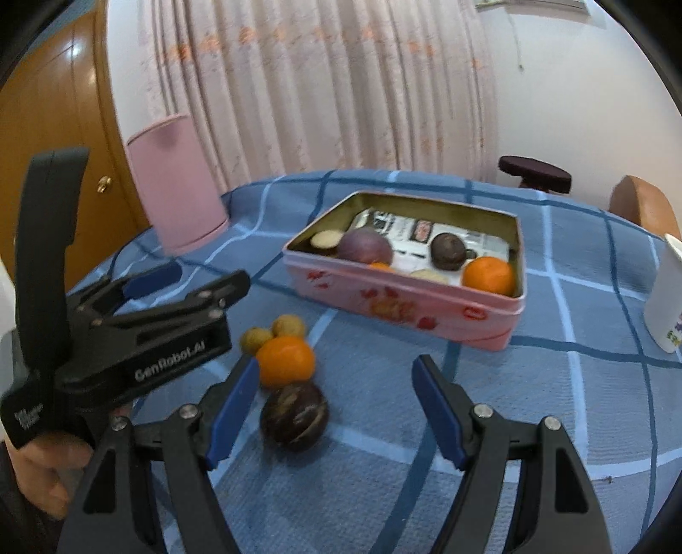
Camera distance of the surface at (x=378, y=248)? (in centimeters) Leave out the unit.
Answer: 21.8
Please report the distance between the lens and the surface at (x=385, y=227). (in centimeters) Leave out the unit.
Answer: 31.0
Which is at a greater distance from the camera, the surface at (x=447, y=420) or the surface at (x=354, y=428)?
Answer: surface at (x=354, y=428)
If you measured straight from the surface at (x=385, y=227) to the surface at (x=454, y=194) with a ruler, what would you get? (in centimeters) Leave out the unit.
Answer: 10.1
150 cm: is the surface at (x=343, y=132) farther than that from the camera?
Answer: no
